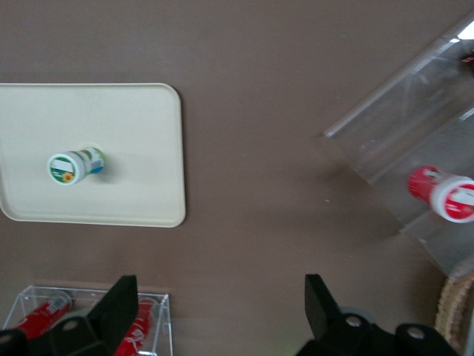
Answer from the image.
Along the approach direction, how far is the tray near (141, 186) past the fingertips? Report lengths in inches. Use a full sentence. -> The gripper's remaining advance to be level with the tray near (141, 186) is 15.5 inches.
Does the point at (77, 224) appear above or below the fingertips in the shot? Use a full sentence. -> The point at (77, 224) appears above the fingertips in the shot.
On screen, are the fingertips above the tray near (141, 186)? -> No.
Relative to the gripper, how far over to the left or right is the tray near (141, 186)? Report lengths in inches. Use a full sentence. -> Compared with the fingertips, the tray near (141, 186) sits off to the side by 7.1 inches to the left.
